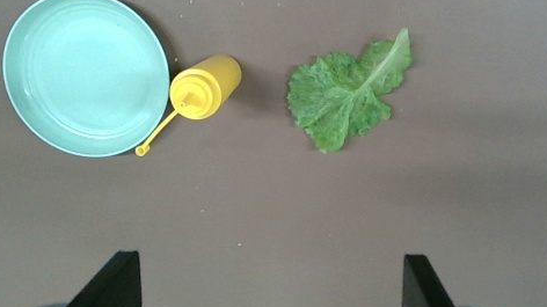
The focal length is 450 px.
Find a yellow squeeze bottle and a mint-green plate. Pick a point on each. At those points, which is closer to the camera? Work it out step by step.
Yellow squeeze bottle: pixel (201, 88), depth ≈ 39.7 cm
Mint-green plate: pixel (85, 61), depth ≈ 54.2 cm
Compare the depths: 39.7 < 54.2
Answer: yellow squeeze bottle
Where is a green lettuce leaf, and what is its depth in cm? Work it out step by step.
Position in the image: (334, 102)
Edge pixels: (293, 115), (402, 78)
Apparent size = √((402 − 293)² + (115 − 78)²) = 115 px
Real size ≈ 13.7 cm
Distance = focal length × real size / apparent size = 450 × 13.7 / 115 = 53.6 cm
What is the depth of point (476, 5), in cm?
52.4
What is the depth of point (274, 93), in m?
0.55
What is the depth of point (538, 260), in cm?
59.2
